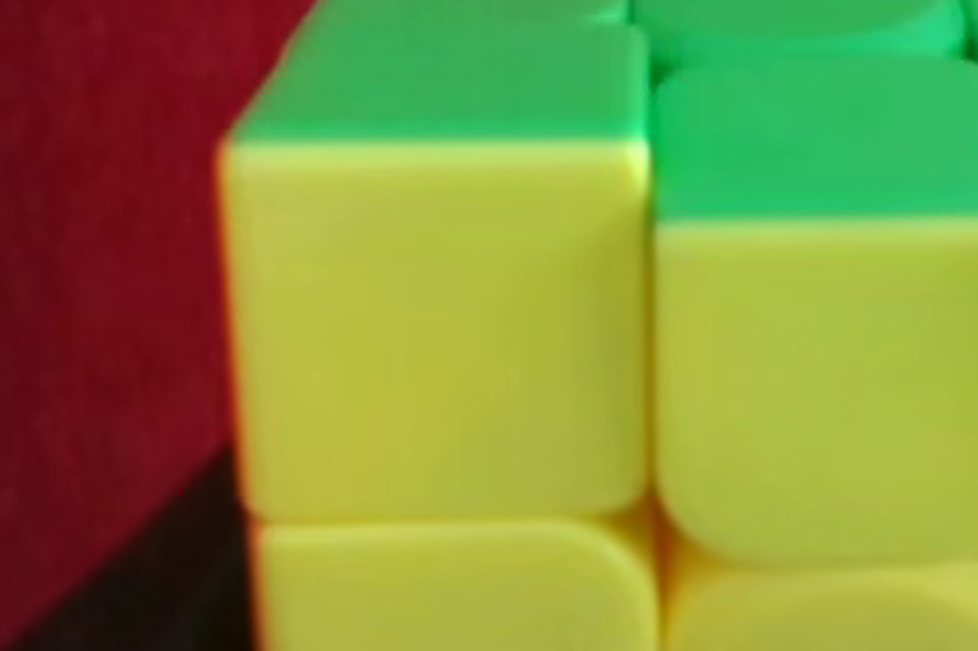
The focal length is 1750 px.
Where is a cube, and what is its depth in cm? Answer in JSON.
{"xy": [870, 227], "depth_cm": 7.0}
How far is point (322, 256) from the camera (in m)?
0.07
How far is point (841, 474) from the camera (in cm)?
7.4
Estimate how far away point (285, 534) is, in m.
0.08
